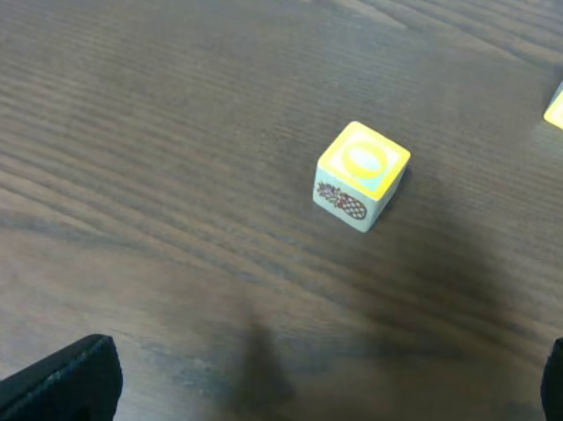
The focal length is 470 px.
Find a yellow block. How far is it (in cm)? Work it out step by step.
Location: (363, 159)
Endpoints: (334, 140), (395, 178)
Apparent span = sqrt((395 - 334)^2 + (178 - 140)^2) = 72 px
Real span ≈ 3.0 cm
Depth = focal length * real span / apparent span = 470 * 3.0 / 72 = 19.6 cm
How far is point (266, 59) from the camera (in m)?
0.258
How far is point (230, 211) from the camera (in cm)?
20.8
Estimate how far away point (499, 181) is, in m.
0.232
